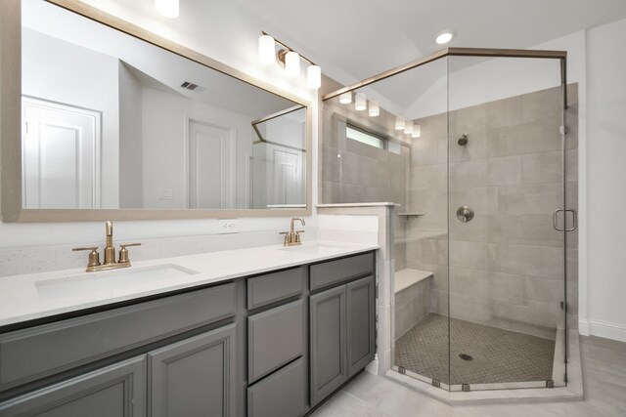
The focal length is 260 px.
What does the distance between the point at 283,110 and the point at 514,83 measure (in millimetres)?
1759

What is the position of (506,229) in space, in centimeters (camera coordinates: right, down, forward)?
(150, 17, 202)

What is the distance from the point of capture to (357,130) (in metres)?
2.33

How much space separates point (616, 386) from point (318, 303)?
1.89m

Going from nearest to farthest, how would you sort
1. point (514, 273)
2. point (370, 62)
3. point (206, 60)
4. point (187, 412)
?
point (187, 412) → point (206, 60) → point (514, 273) → point (370, 62)

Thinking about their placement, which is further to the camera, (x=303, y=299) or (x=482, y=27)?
(x=482, y=27)

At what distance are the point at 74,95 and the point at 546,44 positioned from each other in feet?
11.4

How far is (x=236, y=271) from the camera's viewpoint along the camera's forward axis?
993mm

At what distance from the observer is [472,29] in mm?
2164

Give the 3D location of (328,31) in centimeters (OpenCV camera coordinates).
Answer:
(12, -138, 203)

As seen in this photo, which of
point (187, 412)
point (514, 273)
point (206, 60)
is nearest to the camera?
point (187, 412)

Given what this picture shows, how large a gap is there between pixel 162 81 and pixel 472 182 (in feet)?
7.02

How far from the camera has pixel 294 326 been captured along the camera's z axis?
3.99 feet

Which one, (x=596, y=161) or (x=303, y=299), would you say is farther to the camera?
(x=596, y=161)

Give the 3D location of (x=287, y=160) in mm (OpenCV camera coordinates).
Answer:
(-192, -356, 1930)

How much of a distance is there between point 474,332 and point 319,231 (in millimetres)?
1337

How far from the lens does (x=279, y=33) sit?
192 centimetres

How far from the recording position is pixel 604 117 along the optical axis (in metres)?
2.15

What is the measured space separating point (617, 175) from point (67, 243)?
3.63 meters

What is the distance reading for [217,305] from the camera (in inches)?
37.2

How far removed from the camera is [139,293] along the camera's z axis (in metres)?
0.75

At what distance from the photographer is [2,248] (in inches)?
36.5

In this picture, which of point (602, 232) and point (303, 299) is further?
point (602, 232)
